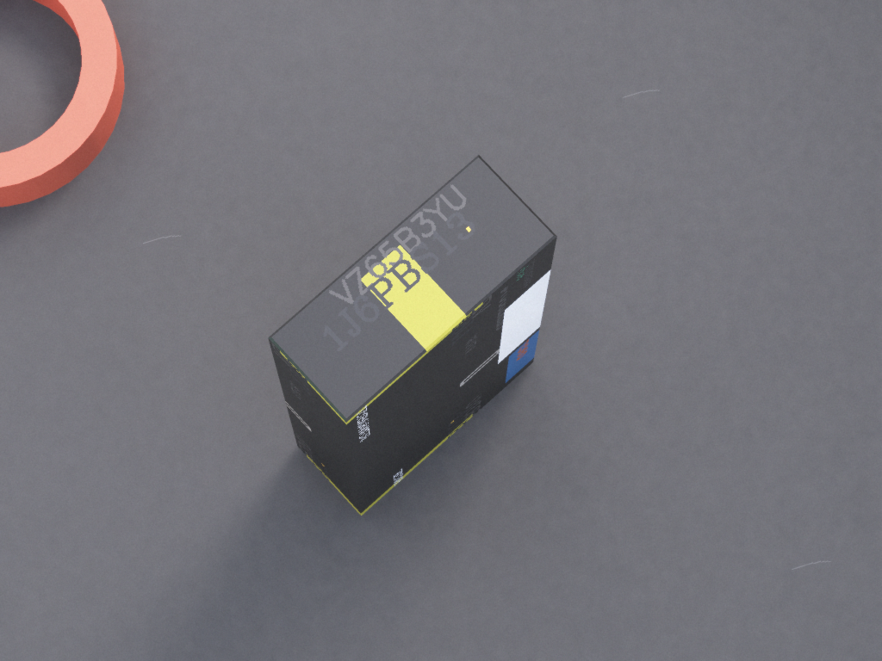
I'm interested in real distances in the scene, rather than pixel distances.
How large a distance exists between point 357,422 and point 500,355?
0.11 metres

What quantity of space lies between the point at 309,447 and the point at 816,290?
210 millimetres

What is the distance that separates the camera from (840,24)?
37.68 inches

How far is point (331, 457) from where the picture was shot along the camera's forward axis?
2.772 ft

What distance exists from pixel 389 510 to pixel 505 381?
66 millimetres

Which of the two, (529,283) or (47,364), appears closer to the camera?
(529,283)

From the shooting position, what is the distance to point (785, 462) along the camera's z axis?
2.998ft

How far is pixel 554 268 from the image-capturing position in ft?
3.06

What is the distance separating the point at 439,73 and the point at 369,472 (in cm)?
18.8

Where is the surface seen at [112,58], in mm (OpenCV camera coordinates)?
(-128, -105, 926)

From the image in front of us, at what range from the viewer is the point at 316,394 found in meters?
0.75

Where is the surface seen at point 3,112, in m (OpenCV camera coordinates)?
(-0.174, -0.087, 0.946)

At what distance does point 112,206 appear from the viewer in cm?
93.7

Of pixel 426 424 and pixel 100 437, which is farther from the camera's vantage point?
pixel 100 437

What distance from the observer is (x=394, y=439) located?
826mm

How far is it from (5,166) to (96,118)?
3.9 cm

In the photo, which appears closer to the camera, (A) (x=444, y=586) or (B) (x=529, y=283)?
(B) (x=529, y=283)

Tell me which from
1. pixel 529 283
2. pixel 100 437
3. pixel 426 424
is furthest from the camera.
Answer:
pixel 100 437

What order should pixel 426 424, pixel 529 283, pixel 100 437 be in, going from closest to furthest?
1. pixel 529 283
2. pixel 426 424
3. pixel 100 437

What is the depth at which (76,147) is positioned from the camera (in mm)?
918

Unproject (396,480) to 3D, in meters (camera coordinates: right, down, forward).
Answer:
(-0.017, 0.057, 0.903)

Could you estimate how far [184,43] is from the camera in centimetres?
95.4

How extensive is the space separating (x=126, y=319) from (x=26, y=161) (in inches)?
2.83
